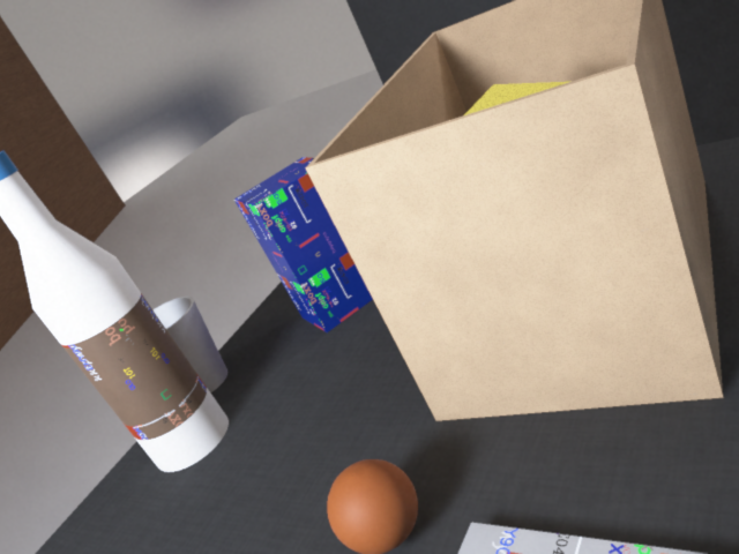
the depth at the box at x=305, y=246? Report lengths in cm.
68.5
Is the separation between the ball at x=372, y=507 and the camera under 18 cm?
no
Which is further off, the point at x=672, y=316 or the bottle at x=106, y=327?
bottle at x=106, y=327
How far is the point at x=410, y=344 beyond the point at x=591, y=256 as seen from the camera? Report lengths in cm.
8.9
